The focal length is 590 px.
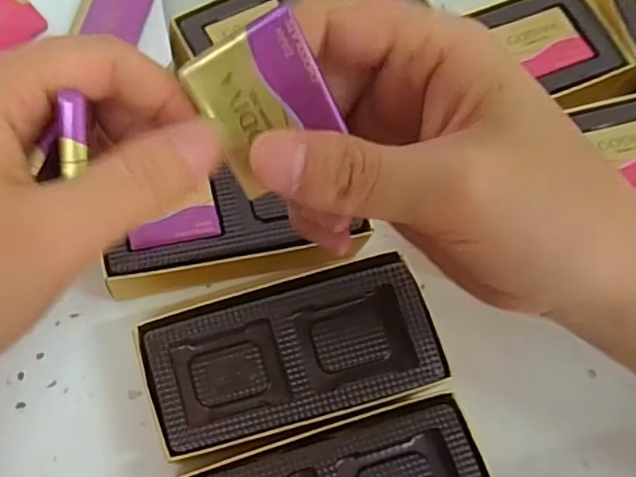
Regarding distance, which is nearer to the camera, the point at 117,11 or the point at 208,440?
the point at 208,440

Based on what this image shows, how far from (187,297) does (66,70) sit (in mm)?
143

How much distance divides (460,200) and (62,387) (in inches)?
7.21

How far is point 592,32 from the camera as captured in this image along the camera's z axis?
1.045 ft

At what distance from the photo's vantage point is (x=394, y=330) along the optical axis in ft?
0.799

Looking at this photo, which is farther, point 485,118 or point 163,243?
point 163,243

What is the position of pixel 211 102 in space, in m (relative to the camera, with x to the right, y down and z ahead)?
(-0.029, -0.035, 0.155)

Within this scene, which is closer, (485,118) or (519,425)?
(485,118)

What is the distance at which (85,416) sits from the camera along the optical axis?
9.15 inches

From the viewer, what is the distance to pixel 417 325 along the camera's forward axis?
0.781 ft

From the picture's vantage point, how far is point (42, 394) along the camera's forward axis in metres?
0.232

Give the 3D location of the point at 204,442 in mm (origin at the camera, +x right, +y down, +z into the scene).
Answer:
(-44, 78, 212)

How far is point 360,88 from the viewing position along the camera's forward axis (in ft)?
0.581

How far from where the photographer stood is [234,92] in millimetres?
156

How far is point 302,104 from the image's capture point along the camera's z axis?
16.1cm

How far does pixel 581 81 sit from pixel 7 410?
0.298 m

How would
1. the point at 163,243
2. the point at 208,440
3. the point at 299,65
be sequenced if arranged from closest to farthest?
1. the point at 299,65
2. the point at 208,440
3. the point at 163,243

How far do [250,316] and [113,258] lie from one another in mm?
62

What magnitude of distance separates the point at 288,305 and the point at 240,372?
0.033 metres

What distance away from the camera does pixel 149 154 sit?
139 millimetres

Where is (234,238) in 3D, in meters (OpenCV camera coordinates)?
(-0.037, 0.001, 0.247)

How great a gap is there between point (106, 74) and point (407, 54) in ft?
0.248

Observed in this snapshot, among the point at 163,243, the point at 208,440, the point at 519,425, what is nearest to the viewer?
the point at 208,440
